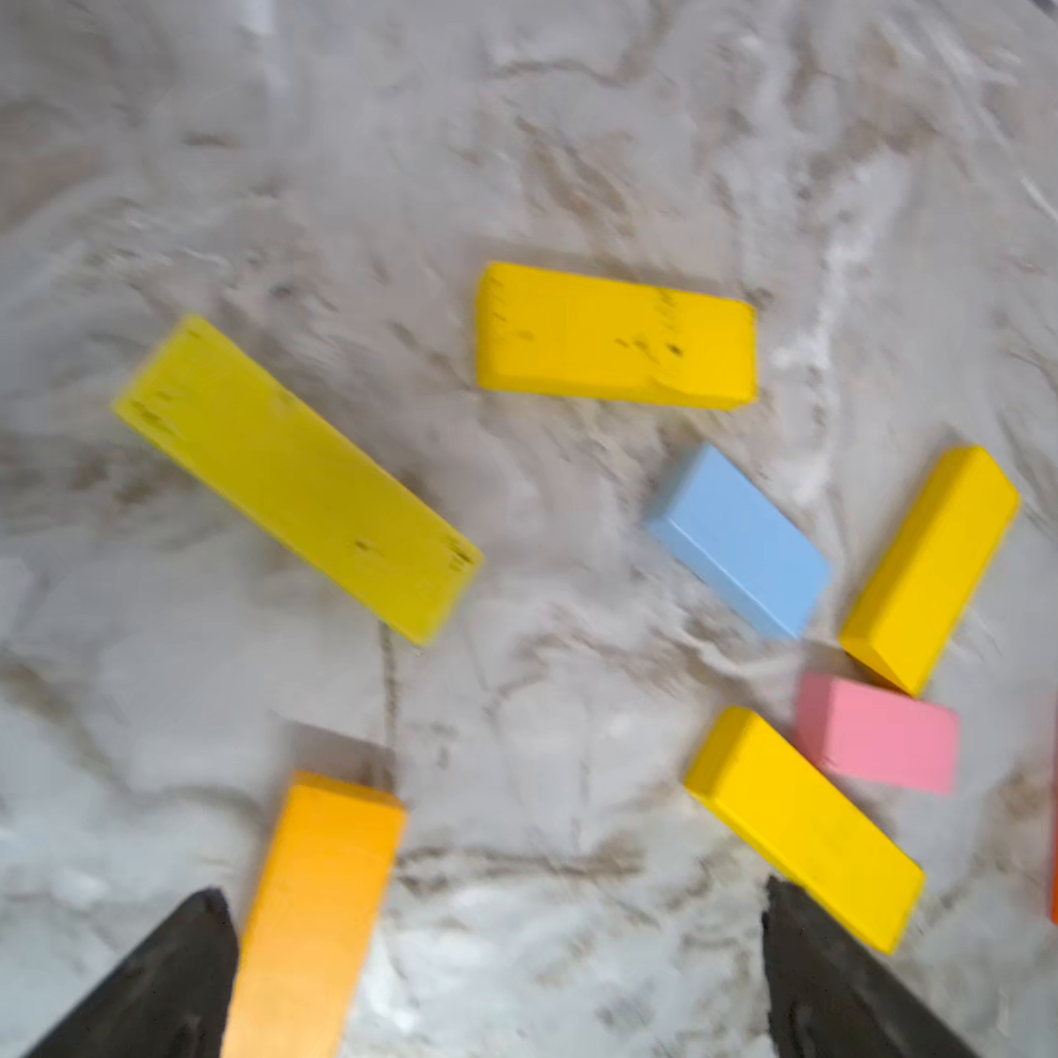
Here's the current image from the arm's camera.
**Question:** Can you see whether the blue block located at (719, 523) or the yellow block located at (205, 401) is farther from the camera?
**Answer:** The blue block is more distant.

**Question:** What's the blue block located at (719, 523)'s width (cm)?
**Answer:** The blue block located at (719, 523): about 3.3 centimetres.

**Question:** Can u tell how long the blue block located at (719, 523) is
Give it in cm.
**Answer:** I make the blue block located at (719, 523) about 6.4 centimetres.

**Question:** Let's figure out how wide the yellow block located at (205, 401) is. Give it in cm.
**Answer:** Approximately 2.9 centimetres.

